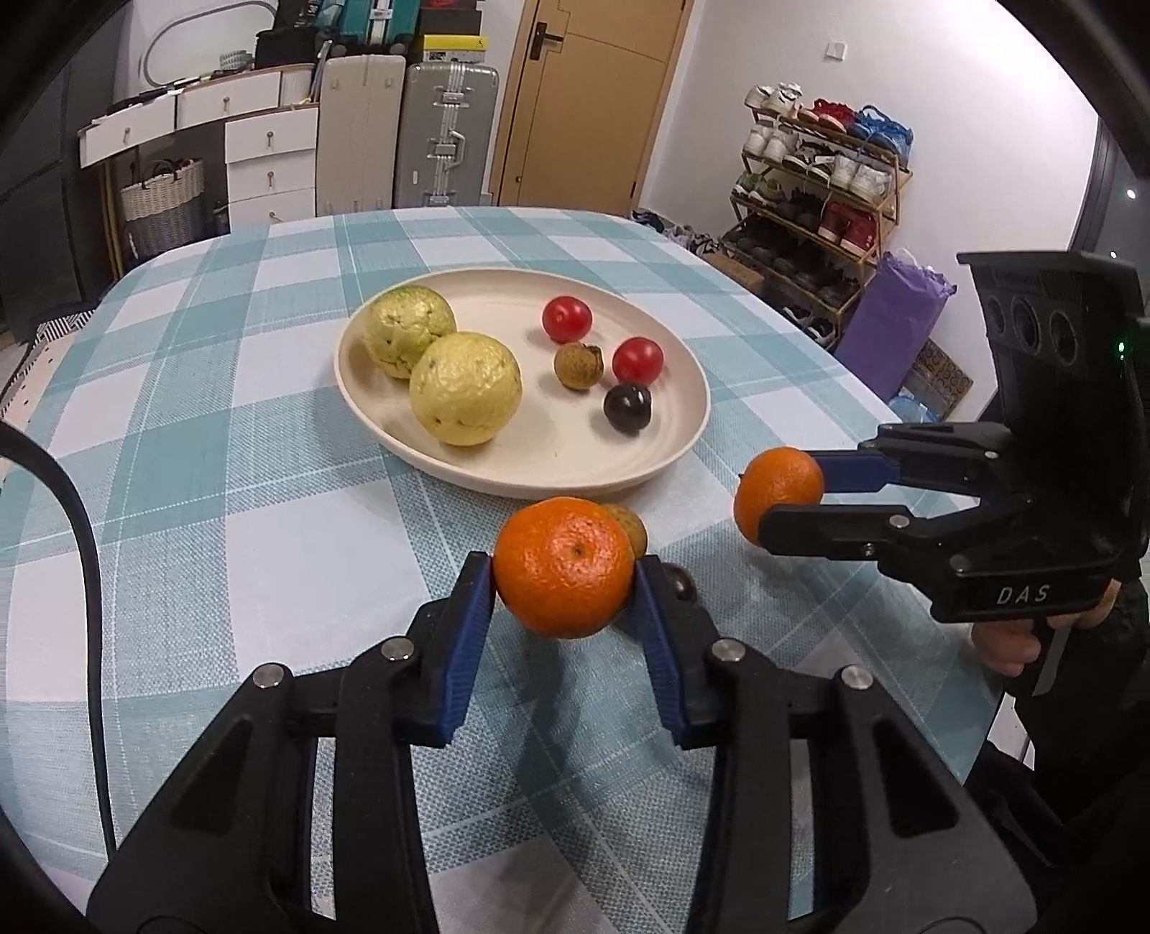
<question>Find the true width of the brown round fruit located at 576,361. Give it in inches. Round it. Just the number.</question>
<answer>1</answer>
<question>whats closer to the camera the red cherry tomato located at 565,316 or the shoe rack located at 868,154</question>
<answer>red cherry tomato</answer>
